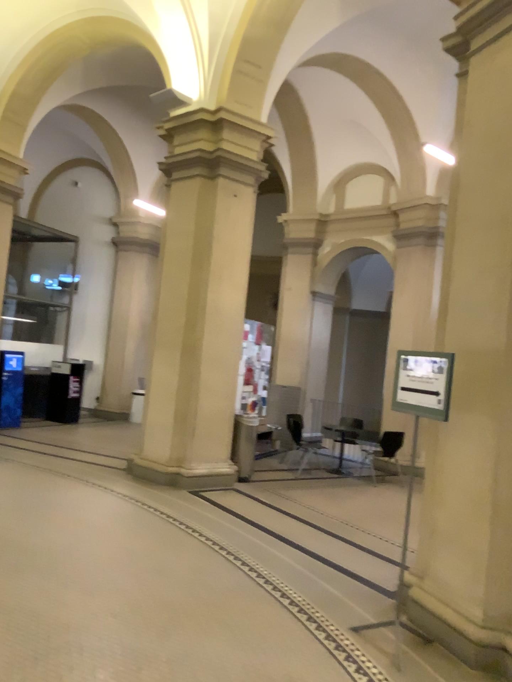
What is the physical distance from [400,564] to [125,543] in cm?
227

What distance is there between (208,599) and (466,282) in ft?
9.01

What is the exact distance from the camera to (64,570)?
13.2ft

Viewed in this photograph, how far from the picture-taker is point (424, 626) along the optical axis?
3604mm

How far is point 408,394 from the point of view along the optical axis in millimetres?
3477

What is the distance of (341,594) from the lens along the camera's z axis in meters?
4.08

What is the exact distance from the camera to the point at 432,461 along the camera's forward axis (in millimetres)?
4074

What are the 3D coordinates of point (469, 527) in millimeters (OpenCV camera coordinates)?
(1313, 1167, 3500)

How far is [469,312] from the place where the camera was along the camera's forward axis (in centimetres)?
376

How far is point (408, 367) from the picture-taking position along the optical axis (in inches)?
138

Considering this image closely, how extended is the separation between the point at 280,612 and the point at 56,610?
4.61ft

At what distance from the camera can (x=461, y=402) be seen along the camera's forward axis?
3748 millimetres

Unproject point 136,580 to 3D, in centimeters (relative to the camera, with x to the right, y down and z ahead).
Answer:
(-85, 169, 396)

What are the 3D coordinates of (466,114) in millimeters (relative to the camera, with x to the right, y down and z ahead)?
(1421, -1524, 3838)

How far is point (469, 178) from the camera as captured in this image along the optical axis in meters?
3.82
